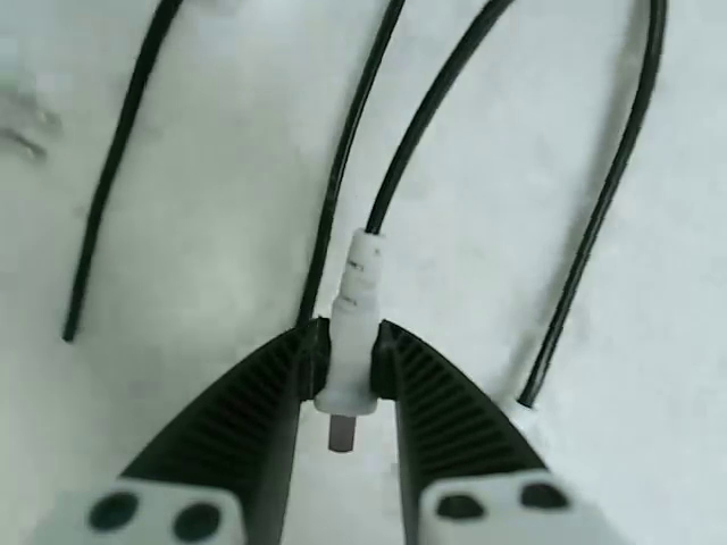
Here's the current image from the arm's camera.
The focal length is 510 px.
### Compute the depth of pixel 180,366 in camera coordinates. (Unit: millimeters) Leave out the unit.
178

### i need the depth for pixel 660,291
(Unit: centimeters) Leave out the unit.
15.7

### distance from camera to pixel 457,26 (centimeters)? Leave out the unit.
14.3

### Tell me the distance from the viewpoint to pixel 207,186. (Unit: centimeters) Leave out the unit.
16.1

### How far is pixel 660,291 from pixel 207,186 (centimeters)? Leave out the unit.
14.3

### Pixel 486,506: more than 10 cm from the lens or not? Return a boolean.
False

